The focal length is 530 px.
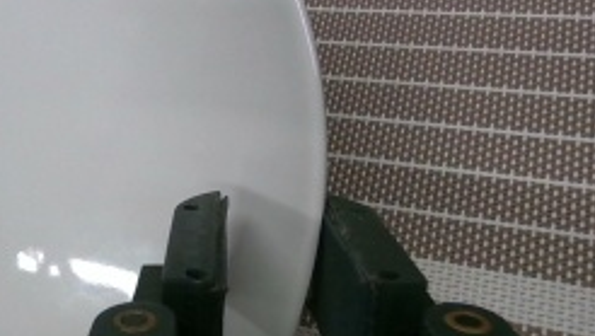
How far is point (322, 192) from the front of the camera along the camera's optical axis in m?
0.091

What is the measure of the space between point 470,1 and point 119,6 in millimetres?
105

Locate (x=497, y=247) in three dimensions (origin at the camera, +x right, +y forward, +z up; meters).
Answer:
(0.047, 0.132, -0.019)

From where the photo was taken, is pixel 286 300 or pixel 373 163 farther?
pixel 373 163

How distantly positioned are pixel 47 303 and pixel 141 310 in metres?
0.056

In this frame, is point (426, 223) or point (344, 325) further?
point (426, 223)

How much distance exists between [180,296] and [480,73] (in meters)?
0.115

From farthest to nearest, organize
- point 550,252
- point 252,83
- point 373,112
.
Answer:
point 373,112 > point 550,252 > point 252,83

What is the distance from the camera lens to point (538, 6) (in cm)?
16.1

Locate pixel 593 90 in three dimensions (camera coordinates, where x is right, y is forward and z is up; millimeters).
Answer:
(74, 147, 19)

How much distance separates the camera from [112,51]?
109 mm

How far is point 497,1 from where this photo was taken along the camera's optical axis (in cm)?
16.4

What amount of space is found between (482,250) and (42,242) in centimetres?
10.5

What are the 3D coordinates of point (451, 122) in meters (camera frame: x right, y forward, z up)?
(0.040, 0.149, 0.012)

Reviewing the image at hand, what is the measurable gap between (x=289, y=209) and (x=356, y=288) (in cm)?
2.2

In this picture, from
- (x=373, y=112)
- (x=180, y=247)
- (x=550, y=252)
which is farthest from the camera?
(x=373, y=112)

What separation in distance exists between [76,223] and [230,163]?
43 mm

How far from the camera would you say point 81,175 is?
0.114m

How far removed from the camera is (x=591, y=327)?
0.398 feet

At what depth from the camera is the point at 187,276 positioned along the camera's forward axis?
0.232 feet

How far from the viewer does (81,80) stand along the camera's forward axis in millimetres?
111

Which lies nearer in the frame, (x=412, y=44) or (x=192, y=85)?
(x=192, y=85)

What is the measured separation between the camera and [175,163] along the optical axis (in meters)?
0.105
